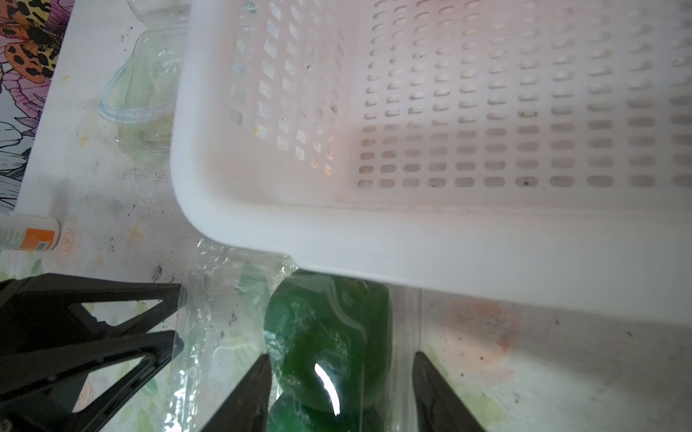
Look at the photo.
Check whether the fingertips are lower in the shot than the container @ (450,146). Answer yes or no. yes
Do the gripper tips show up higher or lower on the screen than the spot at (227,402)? higher
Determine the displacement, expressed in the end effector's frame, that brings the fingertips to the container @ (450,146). 7.1 cm to the right, 6.0 cm up, 10.0 cm forward
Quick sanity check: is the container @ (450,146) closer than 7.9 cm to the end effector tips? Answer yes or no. no
